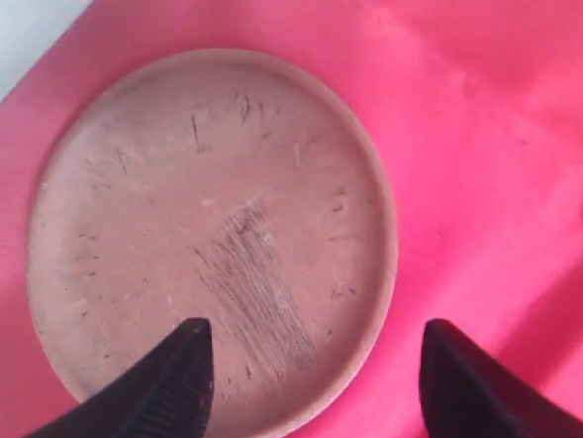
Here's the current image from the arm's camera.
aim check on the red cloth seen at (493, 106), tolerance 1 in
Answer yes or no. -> no
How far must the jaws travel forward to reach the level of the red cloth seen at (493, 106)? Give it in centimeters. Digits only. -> 7.2
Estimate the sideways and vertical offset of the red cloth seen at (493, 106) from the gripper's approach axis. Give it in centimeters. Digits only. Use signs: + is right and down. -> 6.4, -4.9
